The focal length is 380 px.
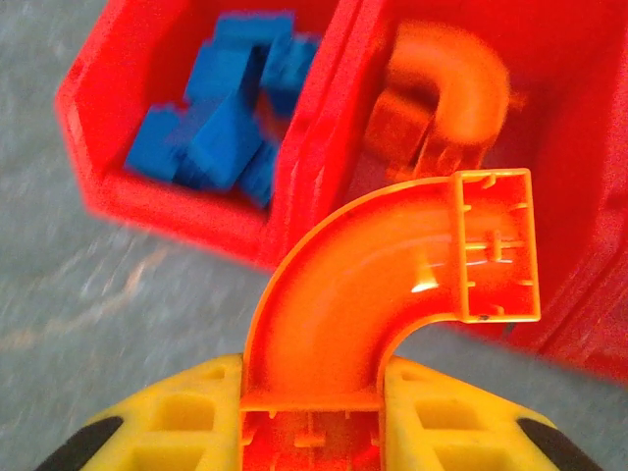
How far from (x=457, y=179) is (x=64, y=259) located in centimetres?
24.8

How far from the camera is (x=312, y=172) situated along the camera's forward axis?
0.16 metres

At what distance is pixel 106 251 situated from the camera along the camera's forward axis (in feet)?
0.78

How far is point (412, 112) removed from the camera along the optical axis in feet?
0.67

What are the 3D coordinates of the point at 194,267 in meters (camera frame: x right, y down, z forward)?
(-0.074, 0.021, 0.229)

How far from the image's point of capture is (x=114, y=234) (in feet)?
0.79

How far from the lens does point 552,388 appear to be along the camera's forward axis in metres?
0.19

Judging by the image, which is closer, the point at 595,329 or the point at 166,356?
the point at 595,329

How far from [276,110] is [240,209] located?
0.250 ft

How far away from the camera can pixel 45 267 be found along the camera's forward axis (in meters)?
0.24

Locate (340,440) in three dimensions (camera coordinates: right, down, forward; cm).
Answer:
(0.5, 4.4, 8.1)

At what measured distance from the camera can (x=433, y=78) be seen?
198 mm

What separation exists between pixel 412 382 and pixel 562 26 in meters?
0.21

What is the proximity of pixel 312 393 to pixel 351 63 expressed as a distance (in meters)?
0.14

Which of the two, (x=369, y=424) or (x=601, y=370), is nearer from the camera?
(x=369, y=424)

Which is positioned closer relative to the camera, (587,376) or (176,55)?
(587,376)

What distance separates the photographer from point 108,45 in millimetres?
184

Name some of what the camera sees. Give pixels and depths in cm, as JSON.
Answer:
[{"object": "red bins", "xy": [295, 196], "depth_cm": 16.4}, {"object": "curved orange brick", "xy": [392, 286], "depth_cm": 8.3}]
